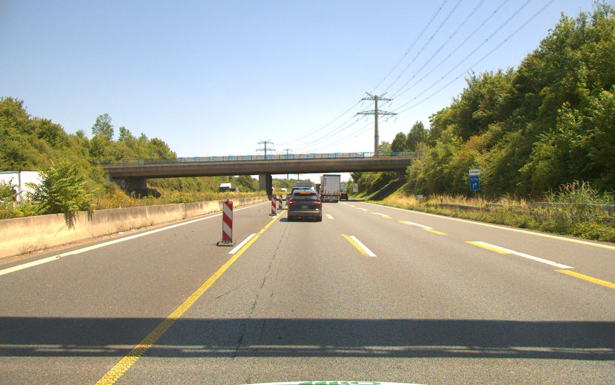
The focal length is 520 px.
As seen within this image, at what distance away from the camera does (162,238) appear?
54.0ft

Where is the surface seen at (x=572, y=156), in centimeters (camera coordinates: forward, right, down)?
(2923, 1467, -178)

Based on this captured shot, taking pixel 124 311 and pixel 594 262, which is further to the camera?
pixel 594 262

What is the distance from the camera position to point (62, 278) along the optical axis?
8932 mm

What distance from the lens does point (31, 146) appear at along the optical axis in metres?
66.9

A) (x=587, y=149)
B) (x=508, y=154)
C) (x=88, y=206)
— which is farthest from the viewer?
(x=508, y=154)

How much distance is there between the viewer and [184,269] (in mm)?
10019

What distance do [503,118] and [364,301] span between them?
175ft

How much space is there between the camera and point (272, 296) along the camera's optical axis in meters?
7.63

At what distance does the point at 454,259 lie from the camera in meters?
12.2

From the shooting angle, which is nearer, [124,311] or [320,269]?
[124,311]

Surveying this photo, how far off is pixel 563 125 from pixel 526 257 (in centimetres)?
2014

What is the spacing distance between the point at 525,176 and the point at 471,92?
31.1 m

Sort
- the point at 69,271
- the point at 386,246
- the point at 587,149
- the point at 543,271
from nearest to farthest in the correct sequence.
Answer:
the point at 69,271 < the point at 543,271 < the point at 386,246 < the point at 587,149

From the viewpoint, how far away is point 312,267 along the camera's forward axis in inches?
416

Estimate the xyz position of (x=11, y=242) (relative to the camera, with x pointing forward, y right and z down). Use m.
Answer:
(11.49, -6.69, 1.12)

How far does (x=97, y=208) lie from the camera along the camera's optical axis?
17.1 metres

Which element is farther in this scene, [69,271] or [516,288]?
[69,271]

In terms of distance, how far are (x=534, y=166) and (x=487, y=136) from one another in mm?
17076

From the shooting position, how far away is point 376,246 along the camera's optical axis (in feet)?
47.7

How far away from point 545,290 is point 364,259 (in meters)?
4.31

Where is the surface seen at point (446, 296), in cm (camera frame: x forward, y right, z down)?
(771, 200, 152)

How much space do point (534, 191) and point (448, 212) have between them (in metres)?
6.81
